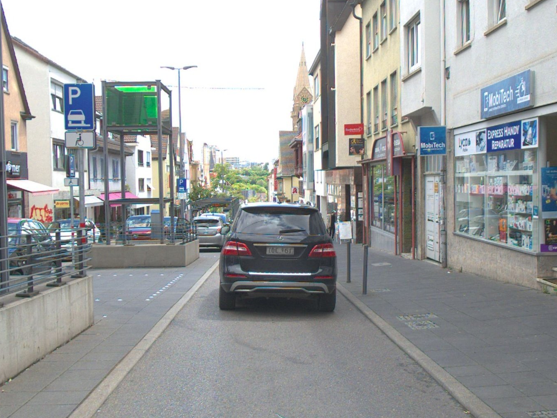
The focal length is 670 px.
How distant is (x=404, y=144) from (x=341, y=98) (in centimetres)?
1290

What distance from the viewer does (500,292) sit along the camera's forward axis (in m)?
11.5

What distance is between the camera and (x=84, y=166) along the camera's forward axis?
47.1 meters

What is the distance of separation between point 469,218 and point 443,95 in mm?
3147

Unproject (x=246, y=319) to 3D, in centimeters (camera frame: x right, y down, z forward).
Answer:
(-47, 157, 989)

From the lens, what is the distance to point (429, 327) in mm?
9101

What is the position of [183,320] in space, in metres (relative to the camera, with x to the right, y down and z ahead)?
(-1.41, 1.57, 9.84)

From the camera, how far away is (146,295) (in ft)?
41.6

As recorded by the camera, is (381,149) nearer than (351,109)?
Yes

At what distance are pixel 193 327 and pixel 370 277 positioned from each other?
7.73m

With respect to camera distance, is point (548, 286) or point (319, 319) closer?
point (319, 319)

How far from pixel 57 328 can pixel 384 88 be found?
64.7ft

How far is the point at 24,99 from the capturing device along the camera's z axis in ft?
114

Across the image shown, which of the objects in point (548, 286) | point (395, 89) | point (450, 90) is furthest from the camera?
point (395, 89)

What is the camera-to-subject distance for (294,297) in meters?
10.3

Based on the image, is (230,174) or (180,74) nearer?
(180,74)

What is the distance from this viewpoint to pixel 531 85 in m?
11.6

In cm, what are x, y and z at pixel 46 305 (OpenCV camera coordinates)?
(-248, 99, 712)

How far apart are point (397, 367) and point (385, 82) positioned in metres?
19.5

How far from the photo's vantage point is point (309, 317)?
10.3m

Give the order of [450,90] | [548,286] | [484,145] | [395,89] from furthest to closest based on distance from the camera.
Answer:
[395,89] → [450,90] → [484,145] → [548,286]

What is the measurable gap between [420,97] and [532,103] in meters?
6.21

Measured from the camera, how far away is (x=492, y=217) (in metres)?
14.1
